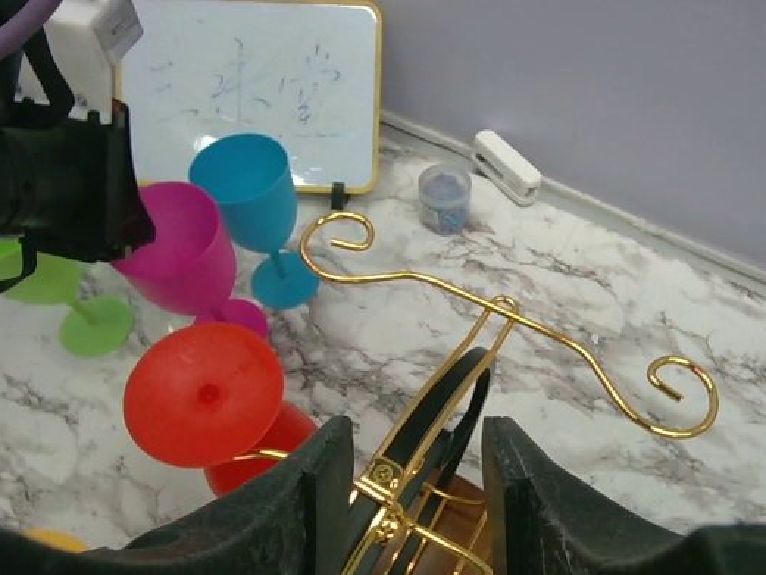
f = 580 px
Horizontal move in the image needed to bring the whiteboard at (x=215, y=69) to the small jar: right.
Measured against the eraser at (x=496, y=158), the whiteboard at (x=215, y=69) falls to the left in the image.
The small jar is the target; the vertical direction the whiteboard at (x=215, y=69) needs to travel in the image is down.
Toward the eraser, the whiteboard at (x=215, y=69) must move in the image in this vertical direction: down.
